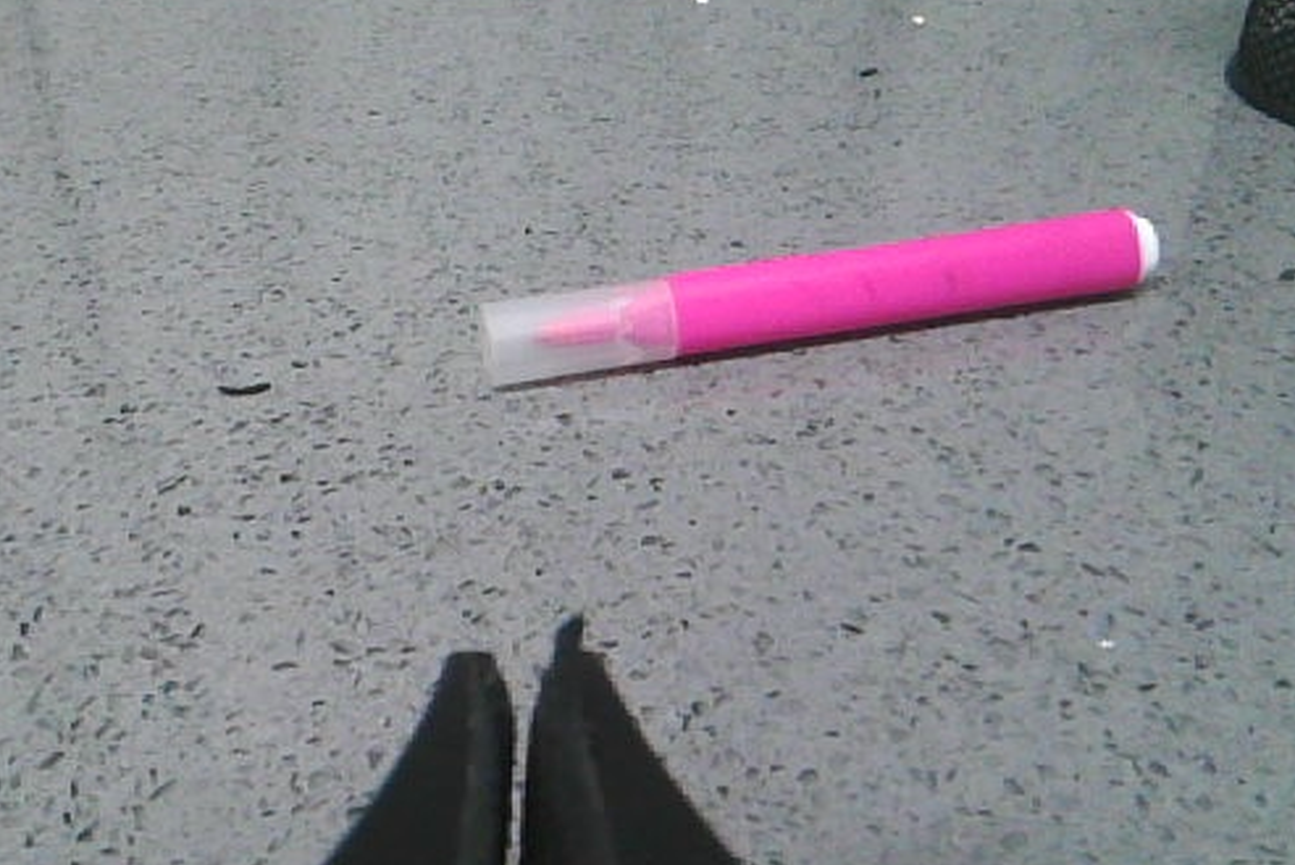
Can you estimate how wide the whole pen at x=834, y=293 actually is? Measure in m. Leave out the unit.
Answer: 0.015
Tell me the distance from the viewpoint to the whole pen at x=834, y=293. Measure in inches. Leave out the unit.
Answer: 9.3
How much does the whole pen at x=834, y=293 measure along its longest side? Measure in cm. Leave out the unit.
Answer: 12.9
